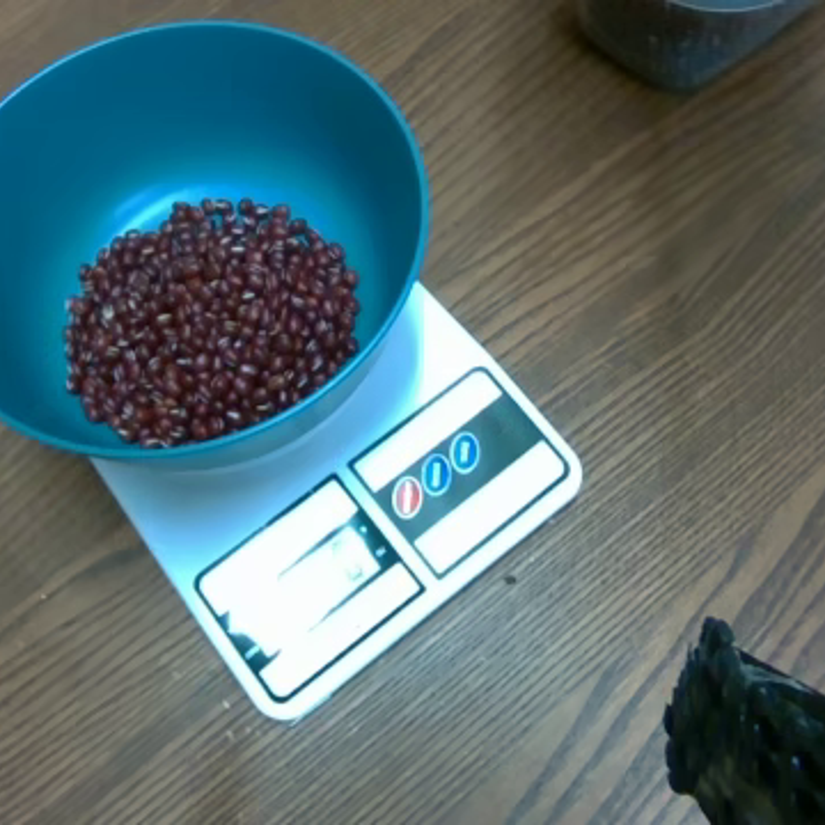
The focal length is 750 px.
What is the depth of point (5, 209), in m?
0.275
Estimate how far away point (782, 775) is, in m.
0.077
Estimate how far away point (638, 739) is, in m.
0.264
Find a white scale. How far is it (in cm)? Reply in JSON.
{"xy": [315, 541], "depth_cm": 28.2}
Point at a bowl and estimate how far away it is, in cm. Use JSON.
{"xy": [198, 111], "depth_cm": 29.8}
